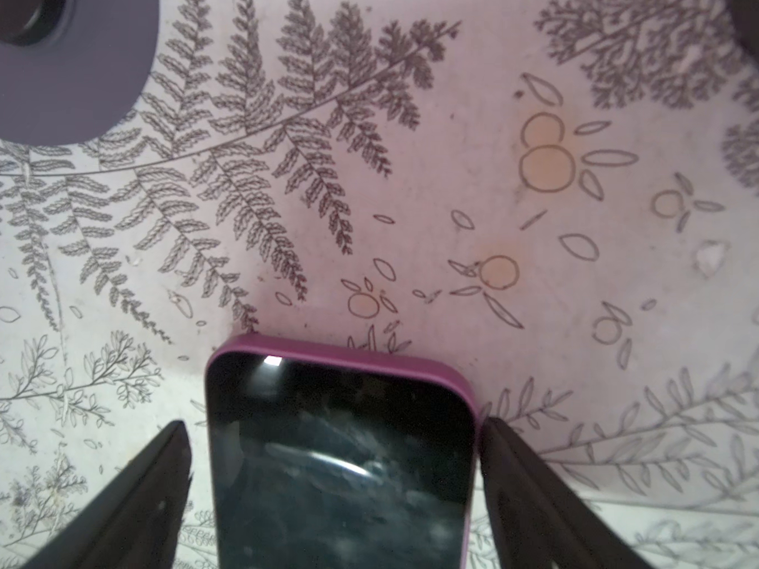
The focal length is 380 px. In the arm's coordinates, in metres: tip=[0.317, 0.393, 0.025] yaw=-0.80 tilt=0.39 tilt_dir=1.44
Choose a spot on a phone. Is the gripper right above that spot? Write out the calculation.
Phone: pixel (343, 431)
Going straight down, the gripper lands at: (332, 439)
Offset right in the image ≈ 0.003 m
Offset up in the image ≈ 0.003 m
Image right, in the arm's axes = (cos(yaw), sin(yaw)) = (cos(-0.80), sin(-0.80)) = (0.697, -0.717)
Image up, in the arm's axes = (-sin(yaw), cos(yaw)) = (0.717, 0.697)
Move = offset right · image right + offset up · image up = 0.003 · (0.697, -0.717) + 0.003 · (0.717, 0.697) = (0.004, 0.000) m
New position = tip + move = (0.317, 0.393) + (0.004, 0.000) = (0.321, 0.393) m
Length of the move = √(0.004² + 0.000²) = 0.004 m
Lined up (within 0.02 m)? 0.004 < 0.02, so yes
